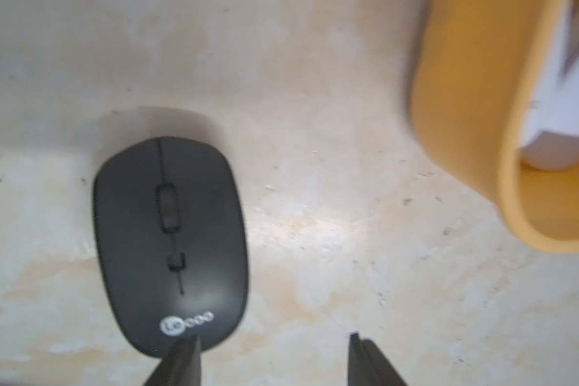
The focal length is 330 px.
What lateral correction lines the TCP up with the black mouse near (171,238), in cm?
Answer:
The lateral offset of the black mouse near (171,238) from the gripper fingertips is 3.5 centimeters left.
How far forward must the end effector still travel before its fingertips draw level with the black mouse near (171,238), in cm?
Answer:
The forward distance from the fingertips along the gripper's axis to the black mouse near (171,238) is 3.7 centimeters.
